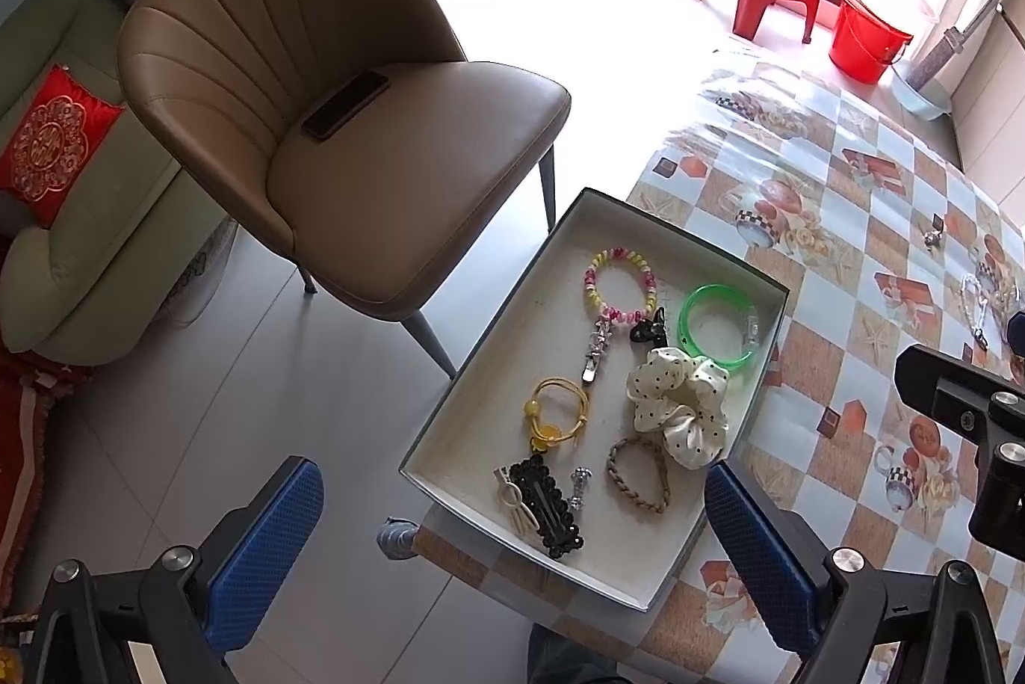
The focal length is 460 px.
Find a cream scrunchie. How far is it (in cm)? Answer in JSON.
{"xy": [692, 430], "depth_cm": 32.3}
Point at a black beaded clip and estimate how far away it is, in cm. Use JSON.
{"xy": [530, 477], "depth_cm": 34.0}
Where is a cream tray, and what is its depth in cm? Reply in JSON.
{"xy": [477, 433], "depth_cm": 36.1}
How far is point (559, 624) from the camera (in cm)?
30.3
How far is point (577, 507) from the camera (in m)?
0.329
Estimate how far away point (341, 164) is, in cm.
64.8
